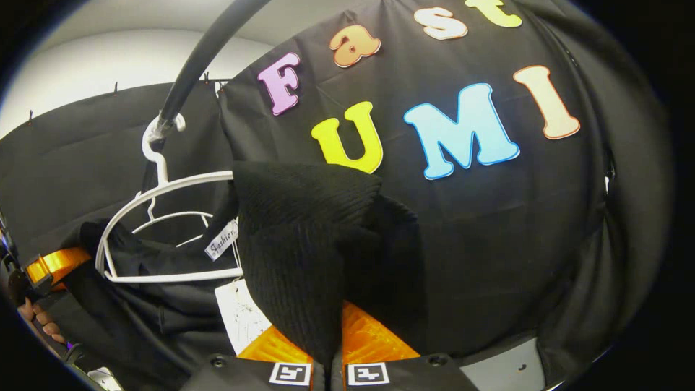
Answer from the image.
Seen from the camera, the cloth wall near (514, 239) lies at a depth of 686 millimetres.
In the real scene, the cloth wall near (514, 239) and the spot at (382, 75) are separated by 900 millimetres, point to point.
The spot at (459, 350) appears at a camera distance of 844 millimetres.
